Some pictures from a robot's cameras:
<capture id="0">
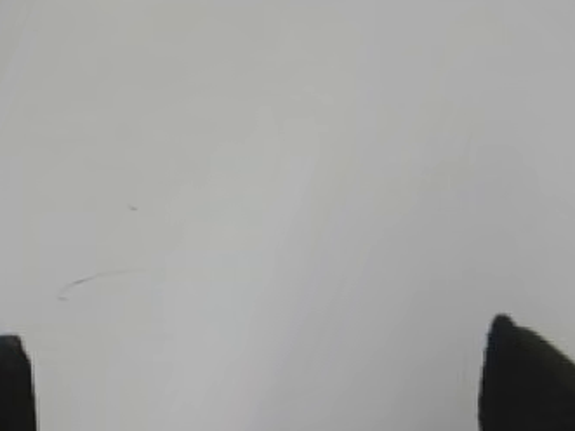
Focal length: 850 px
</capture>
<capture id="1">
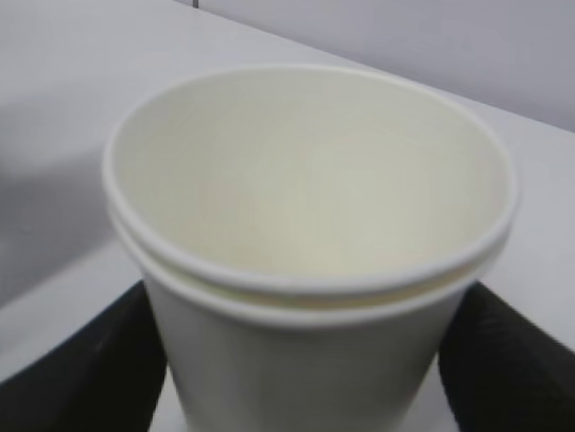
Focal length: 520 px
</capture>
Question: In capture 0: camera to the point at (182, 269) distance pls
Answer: approx. 39.6 centimeters

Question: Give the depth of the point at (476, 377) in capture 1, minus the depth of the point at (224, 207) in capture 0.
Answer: -31.7 centimeters

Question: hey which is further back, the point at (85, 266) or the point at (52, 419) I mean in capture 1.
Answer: the point at (85, 266)

